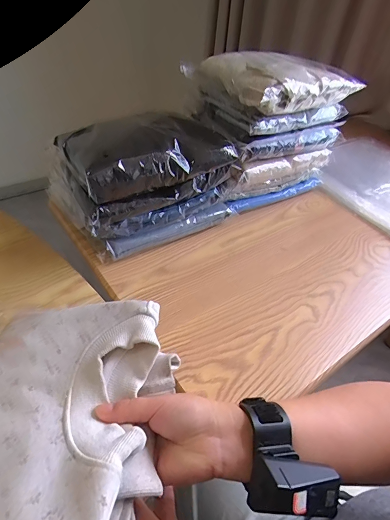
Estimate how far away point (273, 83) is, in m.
0.58
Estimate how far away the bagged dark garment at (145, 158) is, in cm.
55.3
